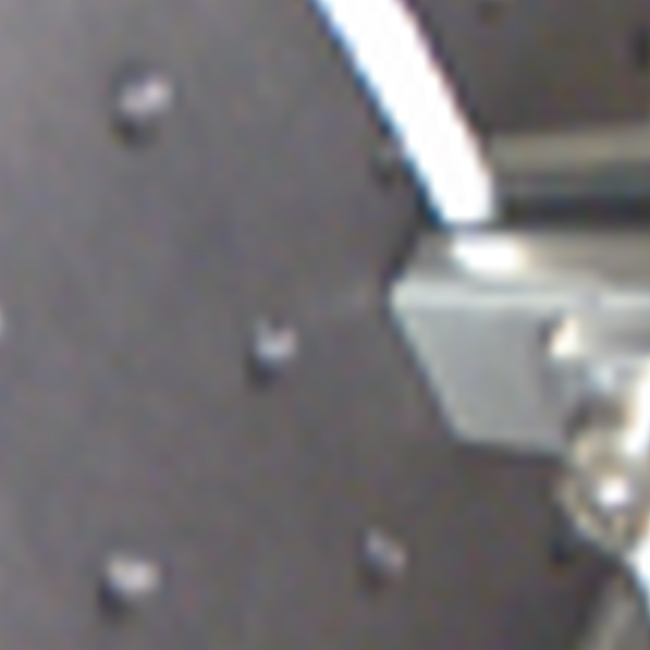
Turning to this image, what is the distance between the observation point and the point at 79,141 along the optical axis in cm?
11.8

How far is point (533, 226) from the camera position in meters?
0.14

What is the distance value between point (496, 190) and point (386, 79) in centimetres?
1.6

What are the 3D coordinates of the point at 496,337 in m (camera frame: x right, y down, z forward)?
(0.018, 0.001, 0.133)

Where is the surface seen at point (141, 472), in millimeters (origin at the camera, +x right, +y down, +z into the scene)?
(-18, 11, 123)

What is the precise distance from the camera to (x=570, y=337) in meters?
0.12

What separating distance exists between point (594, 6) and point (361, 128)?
4.8cm

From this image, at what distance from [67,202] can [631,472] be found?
55 mm

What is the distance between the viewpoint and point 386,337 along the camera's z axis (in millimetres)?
145

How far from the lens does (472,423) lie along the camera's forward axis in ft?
0.48

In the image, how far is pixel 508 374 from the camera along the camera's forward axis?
0.445 feet

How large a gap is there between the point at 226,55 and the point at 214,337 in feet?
0.07

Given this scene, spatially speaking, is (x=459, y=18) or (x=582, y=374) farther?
(x=459, y=18)

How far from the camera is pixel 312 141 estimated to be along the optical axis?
0.451ft

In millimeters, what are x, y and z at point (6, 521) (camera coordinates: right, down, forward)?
(-29, 13, 113)

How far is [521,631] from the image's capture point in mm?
162

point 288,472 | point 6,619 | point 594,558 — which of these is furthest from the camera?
point 594,558

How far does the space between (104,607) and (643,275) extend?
2.20 inches

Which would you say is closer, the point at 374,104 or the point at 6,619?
the point at 6,619

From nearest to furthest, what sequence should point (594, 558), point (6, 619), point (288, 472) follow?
point (6, 619), point (288, 472), point (594, 558)

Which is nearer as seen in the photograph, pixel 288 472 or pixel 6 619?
pixel 6 619

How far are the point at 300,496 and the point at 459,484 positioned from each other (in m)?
0.03

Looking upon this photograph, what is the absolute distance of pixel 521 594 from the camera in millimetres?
162
